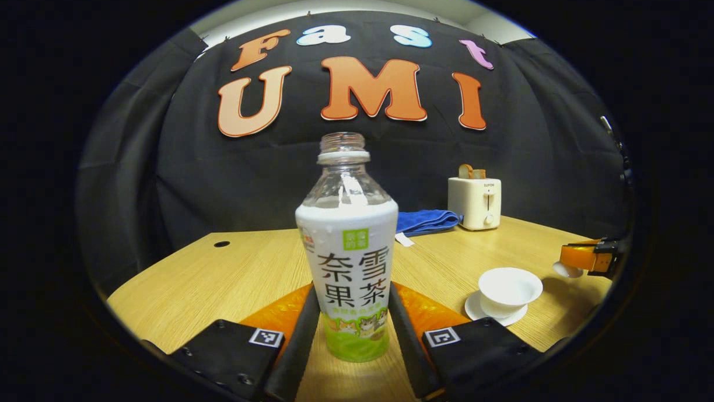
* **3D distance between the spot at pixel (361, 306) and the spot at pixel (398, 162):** 61.1cm
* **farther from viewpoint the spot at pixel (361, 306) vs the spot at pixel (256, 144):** the spot at pixel (256, 144)
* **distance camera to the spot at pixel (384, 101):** 57.4cm
